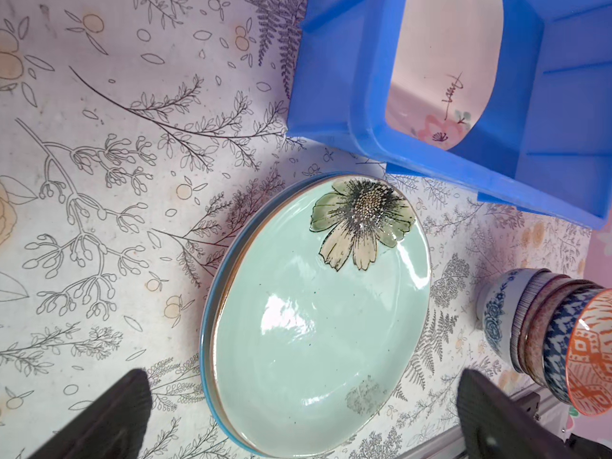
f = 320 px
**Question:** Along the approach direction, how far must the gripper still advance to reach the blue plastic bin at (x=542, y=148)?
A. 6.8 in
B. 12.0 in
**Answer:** B. 12.0 in

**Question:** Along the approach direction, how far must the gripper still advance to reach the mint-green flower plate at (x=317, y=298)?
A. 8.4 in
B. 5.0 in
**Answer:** B. 5.0 in

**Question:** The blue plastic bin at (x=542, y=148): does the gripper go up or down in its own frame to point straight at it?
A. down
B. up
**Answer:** A. down

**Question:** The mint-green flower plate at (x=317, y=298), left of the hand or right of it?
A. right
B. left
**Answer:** A. right

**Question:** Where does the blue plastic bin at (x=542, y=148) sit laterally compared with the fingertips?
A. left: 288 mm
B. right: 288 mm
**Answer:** B. right: 288 mm

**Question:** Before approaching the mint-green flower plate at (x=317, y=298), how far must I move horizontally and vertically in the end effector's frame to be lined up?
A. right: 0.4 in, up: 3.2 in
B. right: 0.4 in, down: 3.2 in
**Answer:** B. right: 0.4 in, down: 3.2 in

